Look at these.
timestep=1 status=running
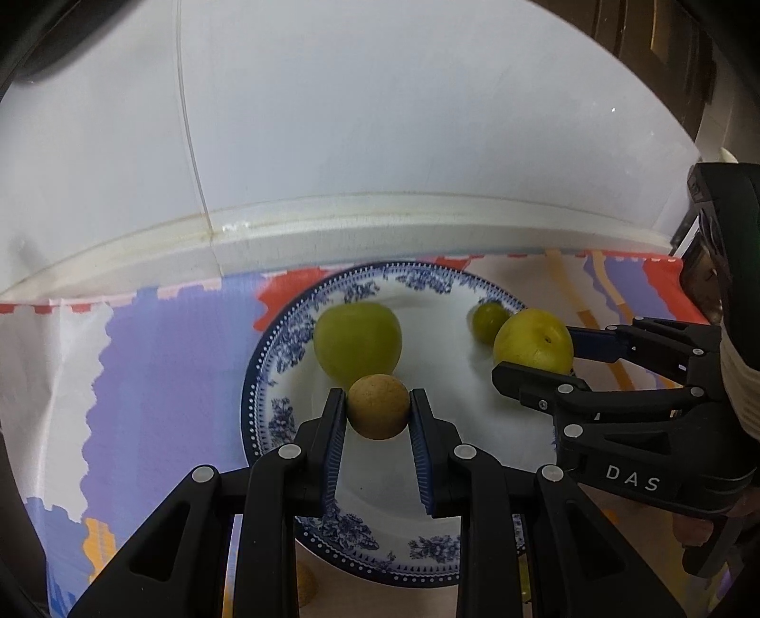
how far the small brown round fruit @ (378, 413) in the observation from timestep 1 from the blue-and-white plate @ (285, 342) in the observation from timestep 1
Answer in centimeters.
That's roughly 9.6 centimetres.
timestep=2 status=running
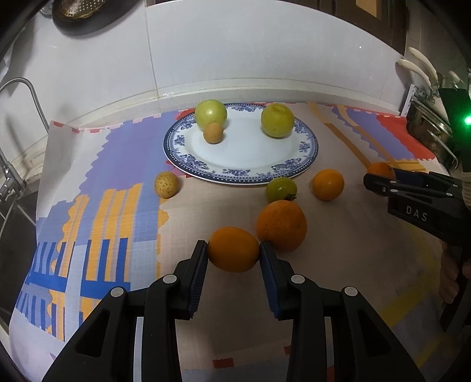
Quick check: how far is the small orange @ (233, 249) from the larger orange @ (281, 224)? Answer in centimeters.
Somewhere around 3.8 centimetres.
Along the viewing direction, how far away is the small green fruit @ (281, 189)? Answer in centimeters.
Its depth is about 15.8 centimetres.
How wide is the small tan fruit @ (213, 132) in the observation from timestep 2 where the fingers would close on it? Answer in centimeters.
About 2.7 centimetres across.
